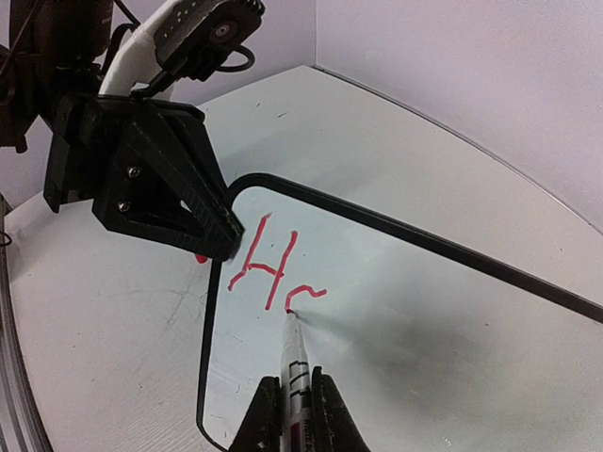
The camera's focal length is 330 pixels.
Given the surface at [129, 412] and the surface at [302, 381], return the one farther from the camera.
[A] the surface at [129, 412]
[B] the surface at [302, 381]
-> [A] the surface at [129, 412]
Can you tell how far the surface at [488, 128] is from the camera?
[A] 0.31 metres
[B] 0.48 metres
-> [B] 0.48 metres
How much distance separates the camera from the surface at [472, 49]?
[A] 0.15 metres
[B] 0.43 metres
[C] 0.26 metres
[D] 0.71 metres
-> [B] 0.43 metres
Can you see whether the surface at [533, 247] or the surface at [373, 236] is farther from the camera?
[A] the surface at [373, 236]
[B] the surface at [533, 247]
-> [B] the surface at [533, 247]
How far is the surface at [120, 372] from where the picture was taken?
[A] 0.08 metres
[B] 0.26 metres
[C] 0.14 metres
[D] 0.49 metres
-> [B] 0.26 metres
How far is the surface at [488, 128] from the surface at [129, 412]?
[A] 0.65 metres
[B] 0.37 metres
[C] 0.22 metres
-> [A] 0.65 metres
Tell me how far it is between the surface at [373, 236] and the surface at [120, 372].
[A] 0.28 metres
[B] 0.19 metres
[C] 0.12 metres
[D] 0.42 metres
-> [A] 0.28 metres
